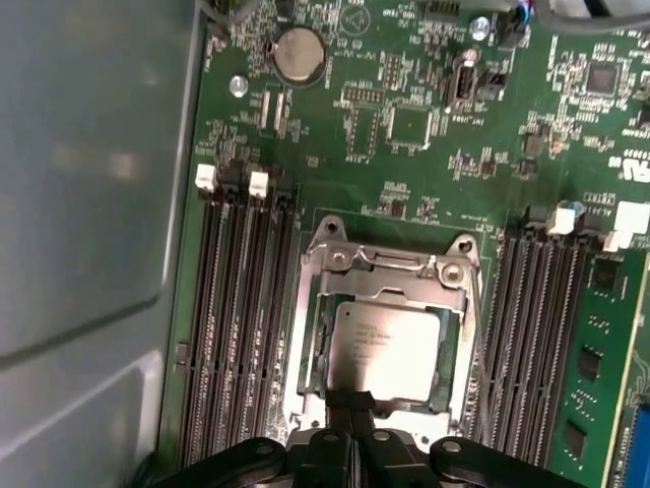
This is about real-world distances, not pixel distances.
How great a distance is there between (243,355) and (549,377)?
0.421 ft

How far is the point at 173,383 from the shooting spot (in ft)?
0.571

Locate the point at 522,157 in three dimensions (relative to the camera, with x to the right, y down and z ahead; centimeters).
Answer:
(8.1, -3.8, 16.4)

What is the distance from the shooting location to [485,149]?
16.4cm

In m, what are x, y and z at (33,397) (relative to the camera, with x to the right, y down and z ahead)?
(-0.072, 0.036, 0.098)

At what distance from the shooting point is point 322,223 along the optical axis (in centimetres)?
16.6

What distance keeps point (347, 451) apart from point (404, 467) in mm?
15

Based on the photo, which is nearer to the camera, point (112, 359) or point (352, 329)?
point (112, 359)

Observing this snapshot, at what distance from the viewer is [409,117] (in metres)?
0.164

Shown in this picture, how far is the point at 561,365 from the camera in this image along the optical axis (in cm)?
16.4

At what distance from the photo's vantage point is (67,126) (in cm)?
9.7

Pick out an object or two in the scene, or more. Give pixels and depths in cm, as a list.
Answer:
- green board [406,122]: 16.4 cm

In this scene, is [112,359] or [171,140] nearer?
[112,359]

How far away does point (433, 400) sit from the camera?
6.64 inches

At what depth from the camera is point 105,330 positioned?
12.6 cm

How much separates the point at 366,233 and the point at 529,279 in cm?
6.9

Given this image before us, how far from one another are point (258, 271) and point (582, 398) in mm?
136

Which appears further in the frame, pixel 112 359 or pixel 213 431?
pixel 213 431
